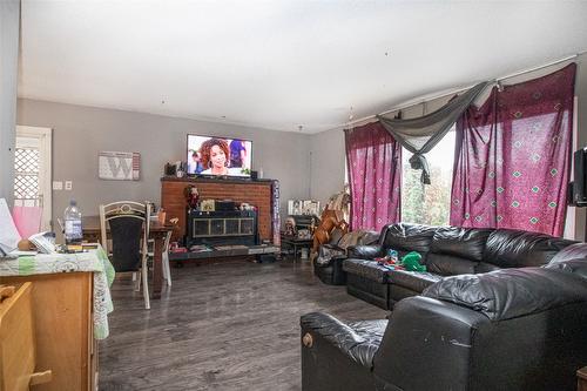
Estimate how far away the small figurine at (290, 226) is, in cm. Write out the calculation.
Edges: (289, 216), (290, 236)
Real size ≈ 37.2 cm
Size in pixels = √((290 - 289)² + (236 - 216)²) = 20 px
Focal length ≈ 330 px
Distance = focal length · real size / size in pixels = 330 · 37.2 / 20 = 613.8 cm
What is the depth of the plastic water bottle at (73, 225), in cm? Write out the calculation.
Edges: (71, 200), (74, 244)
Real size ≈ 26.7 cm
Size in pixels = √((74 - 71)² + (244 - 200)²) = 44 px
Distance = focal length · real size / size in pixels = 330 · 26.7 / 44 = 200.2 cm
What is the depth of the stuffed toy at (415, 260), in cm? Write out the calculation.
Edges: (401, 265), (425, 265)
Real size ≈ 25.5 cm
Size in pixels = 425 - 401 = 24 px
Distance = focal length · real size / size in pixels = 330 · 25.5 / 24 = 350.6 cm
